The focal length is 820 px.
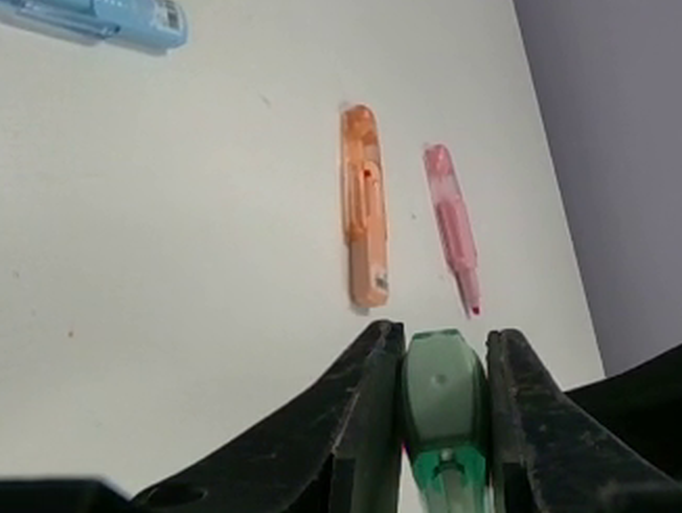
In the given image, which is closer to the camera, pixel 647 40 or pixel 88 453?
pixel 88 453

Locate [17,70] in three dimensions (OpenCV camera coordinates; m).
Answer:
(-0.110, -0.064, 0.303)

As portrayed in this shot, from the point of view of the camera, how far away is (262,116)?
1.352 ft

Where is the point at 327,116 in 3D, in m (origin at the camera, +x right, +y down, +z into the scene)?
(-0.006, -0.077, 0.459)

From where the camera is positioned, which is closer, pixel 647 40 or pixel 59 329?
pixel 59 329

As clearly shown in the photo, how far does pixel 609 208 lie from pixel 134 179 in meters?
0.593

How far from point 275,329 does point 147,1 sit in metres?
0.149

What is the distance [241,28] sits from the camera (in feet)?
1.356

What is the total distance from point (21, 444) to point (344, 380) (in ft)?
0.634

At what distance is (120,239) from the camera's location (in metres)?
0.323

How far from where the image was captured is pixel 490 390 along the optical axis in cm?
10.6

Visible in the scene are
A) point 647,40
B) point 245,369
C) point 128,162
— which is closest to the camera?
point 128,162

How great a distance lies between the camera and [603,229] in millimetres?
816

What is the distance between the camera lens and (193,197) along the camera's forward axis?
359 millimetres

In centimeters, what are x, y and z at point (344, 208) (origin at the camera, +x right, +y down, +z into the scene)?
(0.3, -2.6, 45.2)

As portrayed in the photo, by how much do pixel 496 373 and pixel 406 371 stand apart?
0.013m

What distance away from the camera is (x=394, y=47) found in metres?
0.547

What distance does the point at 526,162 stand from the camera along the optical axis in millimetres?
713

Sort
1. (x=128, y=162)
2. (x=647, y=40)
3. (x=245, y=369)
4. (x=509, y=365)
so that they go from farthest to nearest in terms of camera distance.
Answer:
(x=647, y=40) → (x=245, y=369) → (x=128, y=162) → (x=509, y=365)

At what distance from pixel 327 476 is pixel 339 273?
355mm

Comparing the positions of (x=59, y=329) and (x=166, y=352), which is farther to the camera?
(x=166, y=352)

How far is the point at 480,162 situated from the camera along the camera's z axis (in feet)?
2.051

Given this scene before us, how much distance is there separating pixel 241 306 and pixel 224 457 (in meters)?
0.284
